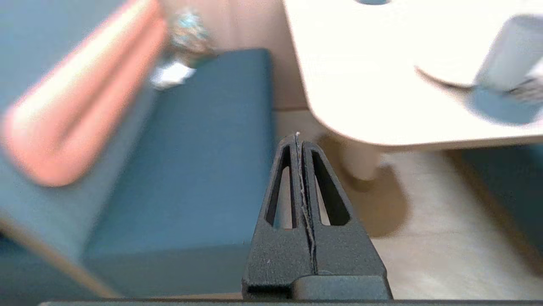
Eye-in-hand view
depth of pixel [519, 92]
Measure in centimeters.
47.8 cm
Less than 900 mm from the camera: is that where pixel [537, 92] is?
Yes
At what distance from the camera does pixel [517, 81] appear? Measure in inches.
18.7 in
